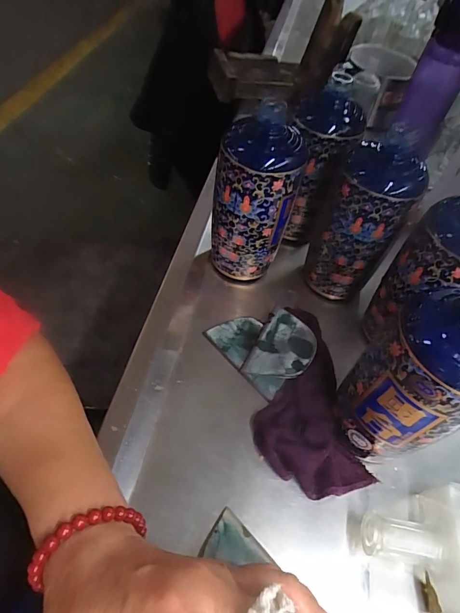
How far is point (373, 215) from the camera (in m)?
0.368
